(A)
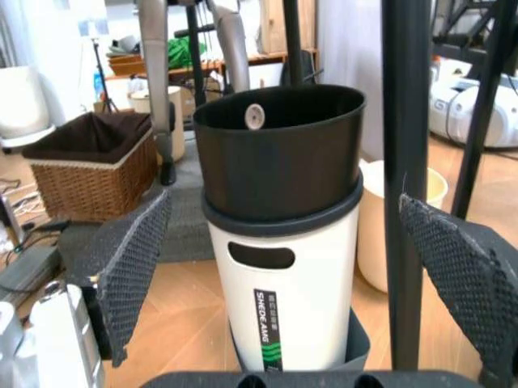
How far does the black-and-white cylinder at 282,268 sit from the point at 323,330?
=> 110mm
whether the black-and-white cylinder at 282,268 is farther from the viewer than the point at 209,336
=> no
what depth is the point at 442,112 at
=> 1538mm
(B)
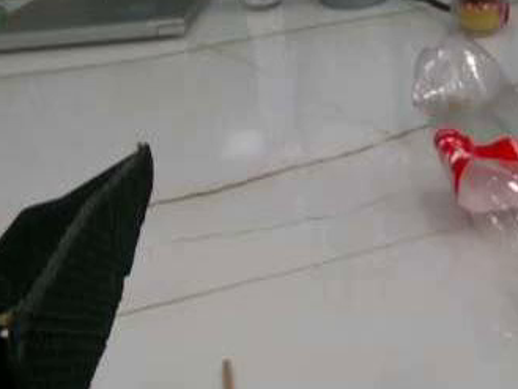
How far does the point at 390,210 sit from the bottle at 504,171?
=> 78mm
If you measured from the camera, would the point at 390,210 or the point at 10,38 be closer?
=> the point at 390,210
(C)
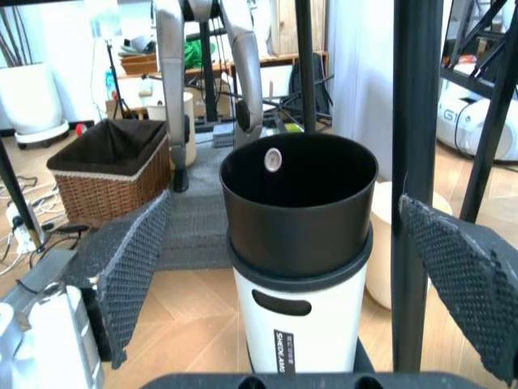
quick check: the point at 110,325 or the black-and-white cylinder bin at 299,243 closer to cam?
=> the point at 110,325
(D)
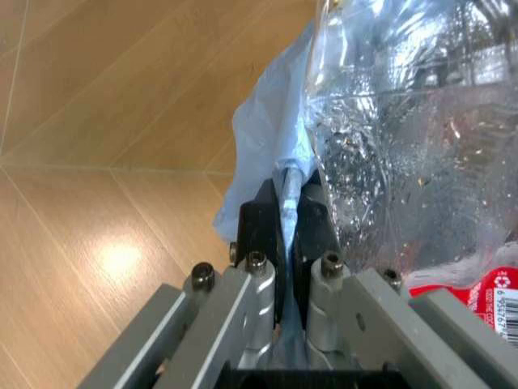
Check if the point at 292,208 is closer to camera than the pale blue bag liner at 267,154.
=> yes
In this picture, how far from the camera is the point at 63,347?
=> 465mm
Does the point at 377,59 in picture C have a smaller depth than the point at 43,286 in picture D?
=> no
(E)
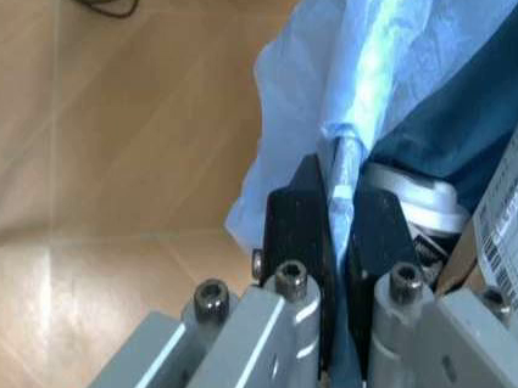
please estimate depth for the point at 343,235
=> 95mm
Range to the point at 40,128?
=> 823mm
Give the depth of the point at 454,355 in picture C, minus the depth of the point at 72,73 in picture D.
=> 152mm
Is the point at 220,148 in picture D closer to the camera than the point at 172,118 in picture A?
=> yes
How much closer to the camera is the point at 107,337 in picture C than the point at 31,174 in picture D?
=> 433mm
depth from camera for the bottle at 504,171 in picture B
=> 303mm
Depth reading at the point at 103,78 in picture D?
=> 569mm
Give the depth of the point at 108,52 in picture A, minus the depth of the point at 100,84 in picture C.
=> -317mm
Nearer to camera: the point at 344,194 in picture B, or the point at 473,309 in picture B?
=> the point at 473,309 in picture B
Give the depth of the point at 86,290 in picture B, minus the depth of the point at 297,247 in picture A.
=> -201mm
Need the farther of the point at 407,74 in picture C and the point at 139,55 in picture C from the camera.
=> the point at 139,55 in picture C
